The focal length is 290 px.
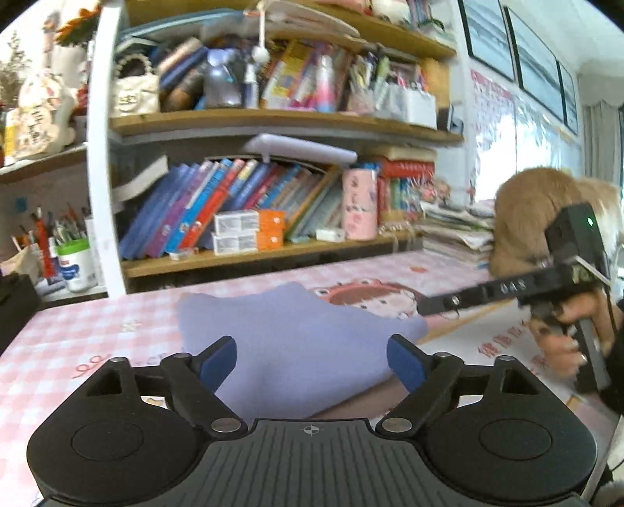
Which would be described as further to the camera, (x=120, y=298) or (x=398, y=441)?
(x=120, y=298)

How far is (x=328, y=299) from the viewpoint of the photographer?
1.425 feet

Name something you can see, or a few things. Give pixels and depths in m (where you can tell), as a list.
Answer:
- bookshelf [254, 257]: 0.577 m
- pink checked table mat [78, 335]: 0.306 m
- folded lavender garment [289, 335]

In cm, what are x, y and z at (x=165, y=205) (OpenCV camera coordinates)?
(-30.7, -13.3, 54.7)

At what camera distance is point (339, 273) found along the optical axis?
0.556 meters

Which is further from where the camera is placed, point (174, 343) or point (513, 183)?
point (513, 183)

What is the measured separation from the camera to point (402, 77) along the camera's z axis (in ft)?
1.938

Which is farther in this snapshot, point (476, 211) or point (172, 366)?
point (476, 211)

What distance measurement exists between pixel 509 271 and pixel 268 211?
50.9cm

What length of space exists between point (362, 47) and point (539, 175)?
1.739 ft

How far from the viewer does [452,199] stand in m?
0.800

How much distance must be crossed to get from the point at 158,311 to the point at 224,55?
0.524 metres

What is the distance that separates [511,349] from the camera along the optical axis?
261 millimetres

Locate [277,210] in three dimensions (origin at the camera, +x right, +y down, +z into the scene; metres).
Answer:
(-0.071, -0.119, 0.585)

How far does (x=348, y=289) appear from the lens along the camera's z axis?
0.475m

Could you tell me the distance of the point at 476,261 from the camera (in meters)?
0.560

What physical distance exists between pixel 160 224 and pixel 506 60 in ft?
5.750

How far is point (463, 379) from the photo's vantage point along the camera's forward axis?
80 millimetres
